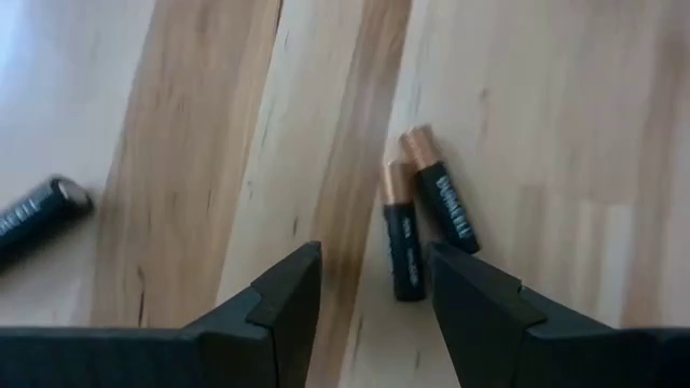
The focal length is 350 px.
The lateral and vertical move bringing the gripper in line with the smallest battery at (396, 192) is 0.005 meters right and 0.020 meters up.
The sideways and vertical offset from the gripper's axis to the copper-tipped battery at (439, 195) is 0.017 meters right and 0.020 meters up.
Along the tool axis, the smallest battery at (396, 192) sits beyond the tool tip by 0.005 meters.
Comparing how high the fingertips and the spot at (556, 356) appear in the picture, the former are higher.
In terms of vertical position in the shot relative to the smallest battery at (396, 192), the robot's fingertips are further down.
